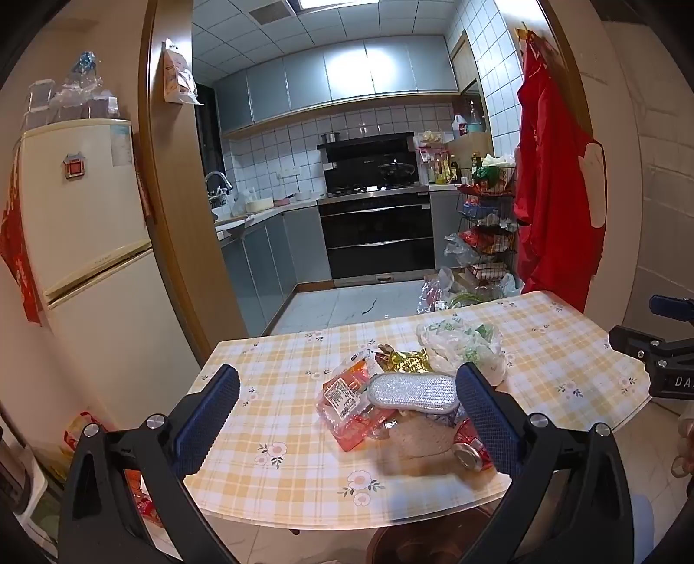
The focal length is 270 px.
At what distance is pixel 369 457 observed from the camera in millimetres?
397

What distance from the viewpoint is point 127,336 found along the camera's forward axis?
63.0cm

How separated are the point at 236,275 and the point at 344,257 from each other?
107.2cm

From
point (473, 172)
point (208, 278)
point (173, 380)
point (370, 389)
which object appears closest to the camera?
point (370, 389)

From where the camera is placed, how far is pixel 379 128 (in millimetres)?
2244

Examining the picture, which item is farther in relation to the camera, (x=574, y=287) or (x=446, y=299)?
(x=446, y=299)

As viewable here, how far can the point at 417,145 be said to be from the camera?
2.23m

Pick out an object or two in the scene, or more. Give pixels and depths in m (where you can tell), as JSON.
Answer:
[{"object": "red-orange snack wrapper", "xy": [347, 404], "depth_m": 0.448}, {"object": "checked table", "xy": [282, 378], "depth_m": 0.639}, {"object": "cream fridge", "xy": [83, 243]}, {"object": "gold wrapper", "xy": [406, 360], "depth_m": 0.503}, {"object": "red garment", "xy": [551, 208], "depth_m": 0.637}, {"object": "crushed red can", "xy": [471, 447], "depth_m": 0.320}]

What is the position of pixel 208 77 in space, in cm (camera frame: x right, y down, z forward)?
(-134.4, -206.7, 174.4)

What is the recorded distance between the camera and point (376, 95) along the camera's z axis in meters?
1.86

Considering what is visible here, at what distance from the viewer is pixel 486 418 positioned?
0.08 meters

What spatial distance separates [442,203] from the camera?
1932mm

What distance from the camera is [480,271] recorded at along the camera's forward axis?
157.2cm

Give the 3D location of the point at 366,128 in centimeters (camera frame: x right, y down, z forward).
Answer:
(20.4, -155.6, 226.1)

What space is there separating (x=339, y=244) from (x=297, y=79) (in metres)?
1.61

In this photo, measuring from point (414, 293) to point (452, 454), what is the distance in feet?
5.66

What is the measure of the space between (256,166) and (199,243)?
6.384 feet

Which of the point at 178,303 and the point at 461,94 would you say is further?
the point at 461,94
